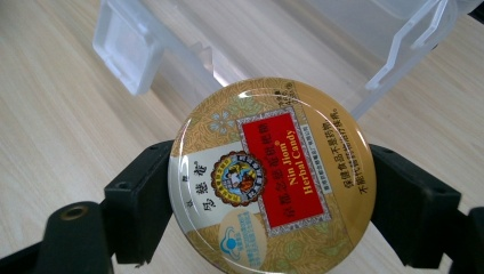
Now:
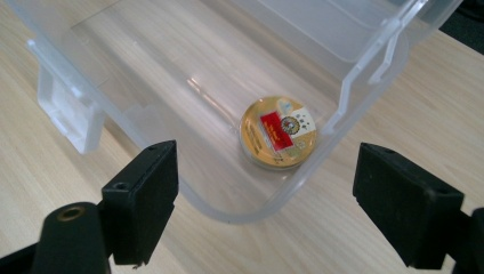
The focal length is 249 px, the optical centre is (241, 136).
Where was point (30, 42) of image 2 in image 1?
out of view
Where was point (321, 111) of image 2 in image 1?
[352, 84]
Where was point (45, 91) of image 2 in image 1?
[100, 36]
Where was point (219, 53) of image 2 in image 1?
[256, 22]
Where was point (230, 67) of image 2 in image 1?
[265, 37]
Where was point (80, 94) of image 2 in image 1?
[146, 30]
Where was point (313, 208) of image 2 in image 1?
hidden
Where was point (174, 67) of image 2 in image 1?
[212, 33]
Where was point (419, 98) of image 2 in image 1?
[449, 80]
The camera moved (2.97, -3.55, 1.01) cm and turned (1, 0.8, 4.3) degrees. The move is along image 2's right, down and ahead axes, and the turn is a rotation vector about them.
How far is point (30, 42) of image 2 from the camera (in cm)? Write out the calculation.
Match in image 1: out of view, so can't triangulate
Depth by eye: about 16.4 cm
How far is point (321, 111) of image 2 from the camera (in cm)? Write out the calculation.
Match in image 1: (352, 84)
Lens distortion: small
With the camera's turn undone = (352, 84) rotated by (-1, -0.8, -4.3) degrees = (343, 81)
Shift in y = 81 - 111 = -30 px
Pixels from centre = 81 - 136 = -55 px
Depth = (focal length * move down - pixels from centre * move ahead) / shift = (249 * (-3.55) - (-55) * 1.01) / (-30) = (-883.95 - (-55.55)) / (-30) = -828.4 / (-30) = 27.6 cm
